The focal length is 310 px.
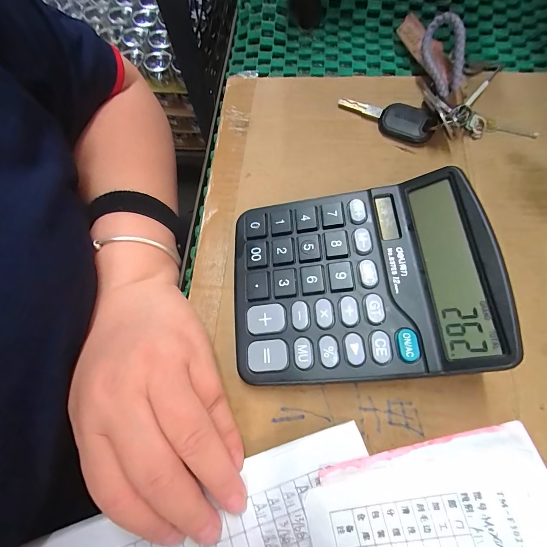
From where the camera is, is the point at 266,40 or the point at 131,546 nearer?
the point at 131,546

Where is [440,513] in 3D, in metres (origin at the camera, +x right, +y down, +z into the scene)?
(0.076, 0.110, 0.143)

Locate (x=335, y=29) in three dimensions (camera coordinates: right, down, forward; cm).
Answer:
(6.1, -24.2, 30.8)

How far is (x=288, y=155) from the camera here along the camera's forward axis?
0.251 metres

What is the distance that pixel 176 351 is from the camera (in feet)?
0.517

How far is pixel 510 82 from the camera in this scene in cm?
26.0

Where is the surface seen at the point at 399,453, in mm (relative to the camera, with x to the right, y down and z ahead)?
(63, 91, 157)

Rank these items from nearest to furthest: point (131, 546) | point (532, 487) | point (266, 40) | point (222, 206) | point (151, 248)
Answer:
point (532, 487) < point (131, 546) < point (151, 248) < point (222, 206) < point (266, 40)

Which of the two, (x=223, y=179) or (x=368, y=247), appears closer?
(x=368, y=247)

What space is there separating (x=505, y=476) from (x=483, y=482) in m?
0.010

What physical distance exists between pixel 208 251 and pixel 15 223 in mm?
107

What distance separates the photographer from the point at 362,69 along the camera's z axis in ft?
0.947

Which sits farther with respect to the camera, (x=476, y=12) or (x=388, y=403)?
(x=476, y=12)

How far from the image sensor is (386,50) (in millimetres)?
293

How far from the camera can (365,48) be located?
0.297 m

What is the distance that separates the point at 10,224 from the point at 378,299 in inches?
7.43

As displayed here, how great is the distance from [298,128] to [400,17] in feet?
0.577

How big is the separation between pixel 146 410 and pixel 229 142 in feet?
0.681

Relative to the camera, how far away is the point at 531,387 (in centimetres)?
17.9

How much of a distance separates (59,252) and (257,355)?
0.118m

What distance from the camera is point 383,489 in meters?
0.152

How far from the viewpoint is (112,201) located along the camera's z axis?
0.727ft

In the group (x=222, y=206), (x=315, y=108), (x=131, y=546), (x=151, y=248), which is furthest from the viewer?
(x=315, y=108)
